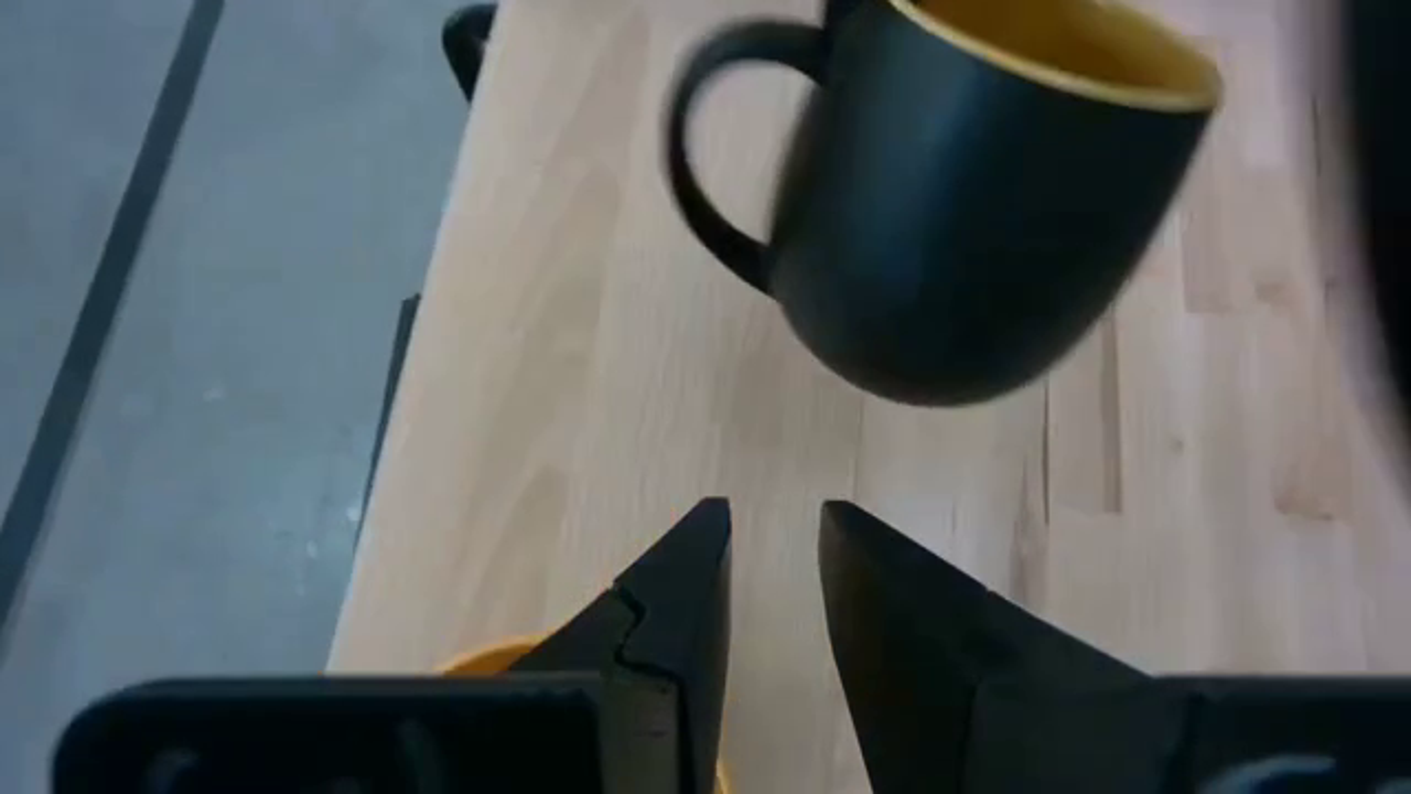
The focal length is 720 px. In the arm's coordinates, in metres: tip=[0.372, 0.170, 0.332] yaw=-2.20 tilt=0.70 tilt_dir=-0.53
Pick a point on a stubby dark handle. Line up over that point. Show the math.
Stubby dark handle: pixel (766, 40)
Going straight down, the gripper lands at: (778, 610)
Gap right in the image ~ 0.001 m
Gap up in the image ~ 0.127 m
Image right, in the arm's axes = (cos(yaw), sin(yaw)) = (cos(-2.20), sin(-2.20)) = (-0.589, -0.808)
Image up, in the arm's axes = (-sin(yaw), cos(yaw)) = (0.808, -0.589)
Move = gap right * image right + gap up * image up = 0.001 * (-0.589, -0.808) + 0.127 * (0.808, -0.589) = (0.102, -0.076) m
New position = tip + move = (0.372, 0.170) + (0.102, -0.076) = (0.474, 0.094) m
Distance to move = sqrt(0.102**2 + (-0.076)**2) = 0.127 m
Lined up to begin with (within 0.02 m)? 0.127 >= 0.02, so no
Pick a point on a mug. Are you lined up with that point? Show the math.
Mug: pixel (1006, 113)
Going straight down, the gripper lands at: (778, 610)
Gap right in the image ~ 0.051 m
Gap up in the image ~ 0.089 m
Image right, in the arm's axes = (cos(yaw), sin(yaw)) = (cos(-2.20), sin(-2.20)) = (-0.589, -0.808)
Image up, in the arm's axes = (-sin(yaw), cos(yaw)) = (0.808, -0.589)
Move = gap right * image right + gap up * image up = 0.051 * (-0.589, -0.808) + 0.089 * (0.808, -0.589) = (0.042, -0.094) m
New position = tip + move = (0.372, 0.170) + (0.042, -0.094) = (0.414, 0.076) m
Distance to move = sqrt(0.042**2 + (-0.094)**2) = 0.103 m
Lined up (within 0.02 m)? 0.103 >= 0.02, so no
